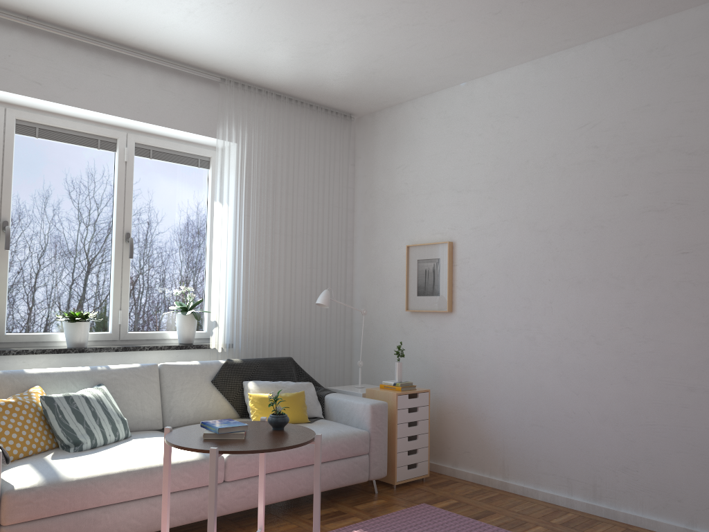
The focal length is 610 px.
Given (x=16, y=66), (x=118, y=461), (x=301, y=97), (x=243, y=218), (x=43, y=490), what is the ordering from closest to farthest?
(x=43, y=490)
(x=118, y=461)
(x=16, y=66)
(x=243, y=218)
(x=301, y=97)

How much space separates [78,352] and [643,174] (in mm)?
3563

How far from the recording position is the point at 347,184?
17.3 ft

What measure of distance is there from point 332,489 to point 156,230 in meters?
2.22

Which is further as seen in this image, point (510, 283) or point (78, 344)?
point (510, 283)

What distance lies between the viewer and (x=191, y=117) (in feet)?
14.5

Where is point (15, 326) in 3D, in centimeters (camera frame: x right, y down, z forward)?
(-212, 31, 383)

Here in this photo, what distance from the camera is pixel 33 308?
3.91 metres

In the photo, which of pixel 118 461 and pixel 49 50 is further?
pixel 49 50

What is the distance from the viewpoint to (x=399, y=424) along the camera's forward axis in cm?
417

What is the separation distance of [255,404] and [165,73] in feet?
7.77

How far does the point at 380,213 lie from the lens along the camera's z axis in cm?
519

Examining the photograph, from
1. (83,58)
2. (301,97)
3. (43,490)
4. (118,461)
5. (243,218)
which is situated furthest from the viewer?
(301,97)

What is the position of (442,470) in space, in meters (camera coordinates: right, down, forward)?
(0.65, 1.43, 4.54)

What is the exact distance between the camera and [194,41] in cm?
396

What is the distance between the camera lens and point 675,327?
11.2 ft

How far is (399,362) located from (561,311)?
115 cm

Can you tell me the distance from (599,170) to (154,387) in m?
3.04

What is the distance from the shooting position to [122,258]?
14.0ft

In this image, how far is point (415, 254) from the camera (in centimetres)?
481

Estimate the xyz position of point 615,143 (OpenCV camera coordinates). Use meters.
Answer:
(1.57, -0.81, 3.70)

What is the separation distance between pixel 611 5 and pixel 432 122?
165 centimetres

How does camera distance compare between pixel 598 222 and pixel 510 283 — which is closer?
pixel 598 222
